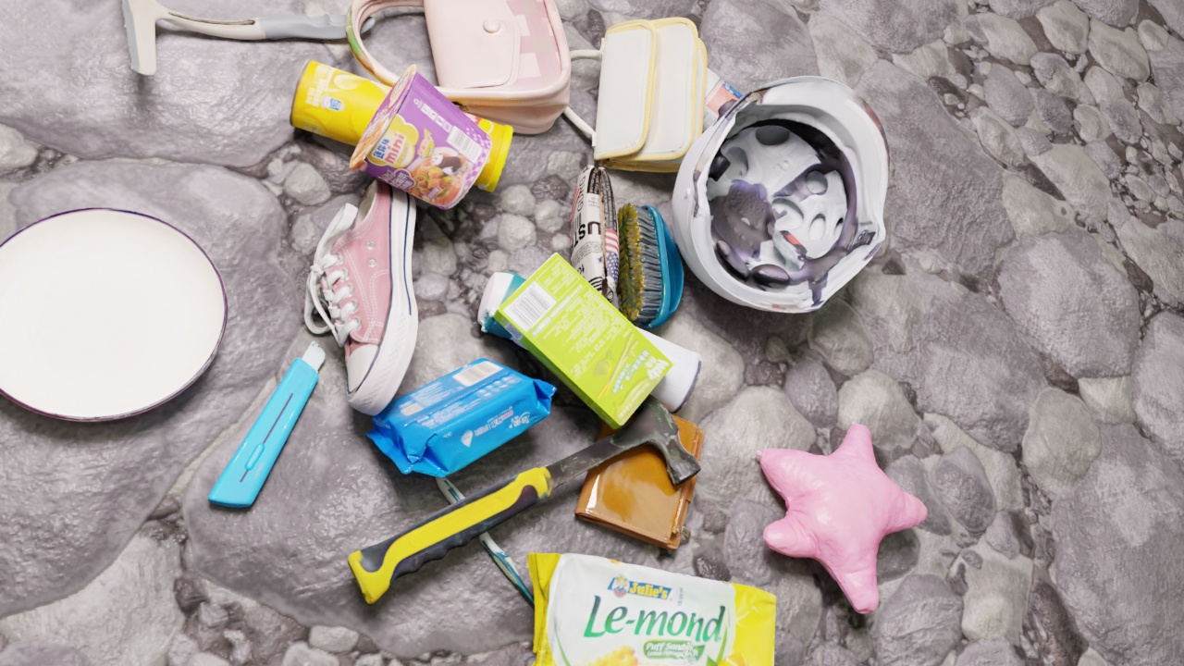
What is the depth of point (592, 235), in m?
0.866
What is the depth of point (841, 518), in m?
0.831
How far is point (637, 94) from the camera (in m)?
0.929
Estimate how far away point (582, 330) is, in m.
0.779
